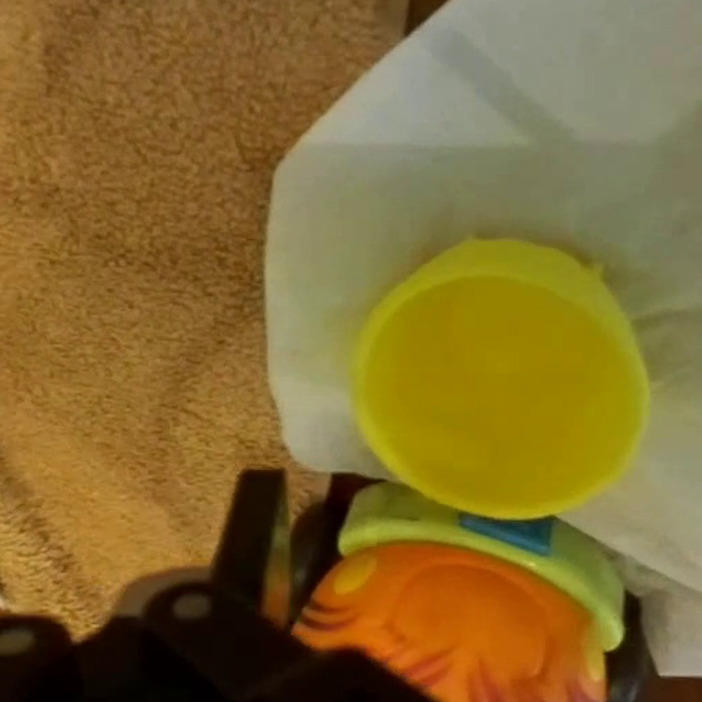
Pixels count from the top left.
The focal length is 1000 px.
Operator: Treated as a south-up map, would the round yellow open-mouthed cup seen at (501, 381) lie to the north of the orange plastic toy seen at (460, 628)?
Robot: no
Operator: Working up from the photo's lower edge, would the orange plastic toy seen at (460, 628) be met later than the round yellow open-mouthed cup seen at (501, 381)?
Robot: no
